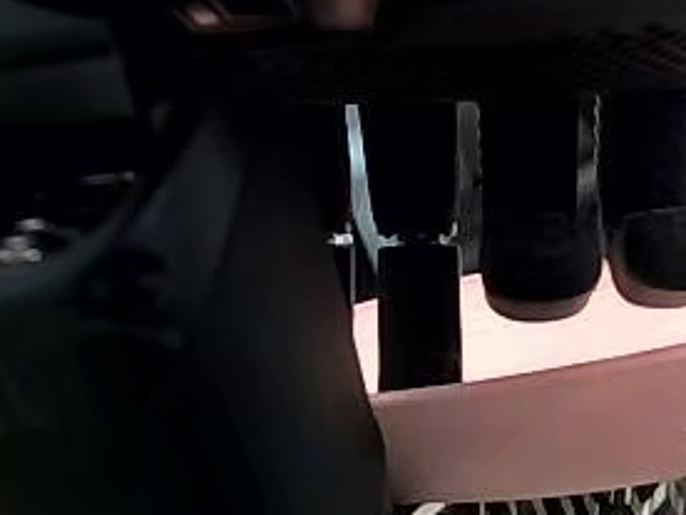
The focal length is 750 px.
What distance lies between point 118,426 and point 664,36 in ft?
0.175

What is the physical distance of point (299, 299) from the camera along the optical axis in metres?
0.066

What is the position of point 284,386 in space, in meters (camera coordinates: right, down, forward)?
(-0.005, 0.011, 0.063)

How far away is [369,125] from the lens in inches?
4.79

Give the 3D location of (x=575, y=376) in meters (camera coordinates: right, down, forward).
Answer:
(0.028, 0.014, 0.086)

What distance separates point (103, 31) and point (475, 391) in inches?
2.21

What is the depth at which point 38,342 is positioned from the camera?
0.051 meters

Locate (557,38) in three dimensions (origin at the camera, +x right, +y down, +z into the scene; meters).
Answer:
(0.018, -0.018, 0.062)

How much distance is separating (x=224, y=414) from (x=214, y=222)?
0.56 inches

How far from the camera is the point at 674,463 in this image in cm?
9.1

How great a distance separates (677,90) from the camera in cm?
9.2

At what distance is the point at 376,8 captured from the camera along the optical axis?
0.056 meters

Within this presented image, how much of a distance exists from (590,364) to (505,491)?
0.022 m

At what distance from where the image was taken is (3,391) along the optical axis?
0.170ft

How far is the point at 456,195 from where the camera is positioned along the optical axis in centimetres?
12.4

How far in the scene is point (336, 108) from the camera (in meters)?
0.086
